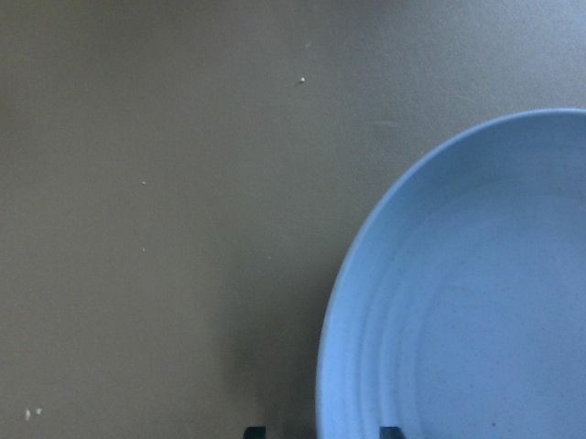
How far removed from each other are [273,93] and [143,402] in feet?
0.46

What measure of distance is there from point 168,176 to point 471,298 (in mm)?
142

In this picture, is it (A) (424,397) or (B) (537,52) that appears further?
(B) (537,52)

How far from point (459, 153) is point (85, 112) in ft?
0.52

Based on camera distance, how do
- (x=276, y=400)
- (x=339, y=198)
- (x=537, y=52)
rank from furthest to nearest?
(x=537, y=52) → (x=339, y=198) → (x=276, y=400)

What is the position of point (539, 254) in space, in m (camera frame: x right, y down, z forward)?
(0.113, 0.015, 0.195)

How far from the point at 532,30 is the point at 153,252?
0.721 feet

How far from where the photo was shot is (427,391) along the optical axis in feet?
0.58

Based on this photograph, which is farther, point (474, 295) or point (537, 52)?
point (537, 52)

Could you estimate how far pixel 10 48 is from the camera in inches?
7.31

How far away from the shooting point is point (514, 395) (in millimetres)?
180

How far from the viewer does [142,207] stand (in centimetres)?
17.8

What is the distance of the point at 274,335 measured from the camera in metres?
0.17

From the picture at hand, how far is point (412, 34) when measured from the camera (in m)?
0.21

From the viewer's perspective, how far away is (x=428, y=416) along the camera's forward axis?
17.4 cm

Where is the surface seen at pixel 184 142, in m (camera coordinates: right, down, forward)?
(-0.048, -0.035, 0.186)

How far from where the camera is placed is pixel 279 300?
178mm

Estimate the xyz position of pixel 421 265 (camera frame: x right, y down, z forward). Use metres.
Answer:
(0.055, 0.019, 0.184)

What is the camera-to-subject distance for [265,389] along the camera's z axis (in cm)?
17.0

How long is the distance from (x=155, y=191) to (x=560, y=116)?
6.89 inches

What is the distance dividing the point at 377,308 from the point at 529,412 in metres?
0.08

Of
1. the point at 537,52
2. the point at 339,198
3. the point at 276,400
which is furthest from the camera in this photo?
the point at 537,52
